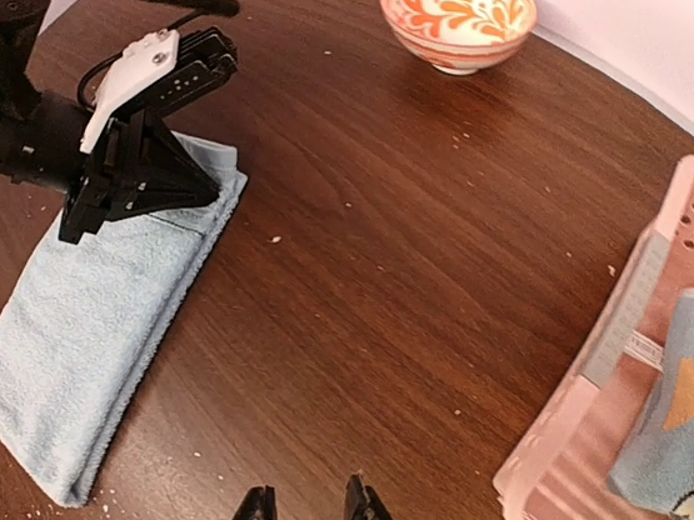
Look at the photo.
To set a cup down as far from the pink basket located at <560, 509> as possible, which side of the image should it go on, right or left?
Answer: left
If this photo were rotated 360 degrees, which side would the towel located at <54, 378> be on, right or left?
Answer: left
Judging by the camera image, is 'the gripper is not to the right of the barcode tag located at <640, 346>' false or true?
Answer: true
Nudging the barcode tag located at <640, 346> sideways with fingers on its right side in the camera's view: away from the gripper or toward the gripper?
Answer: toward the gripper
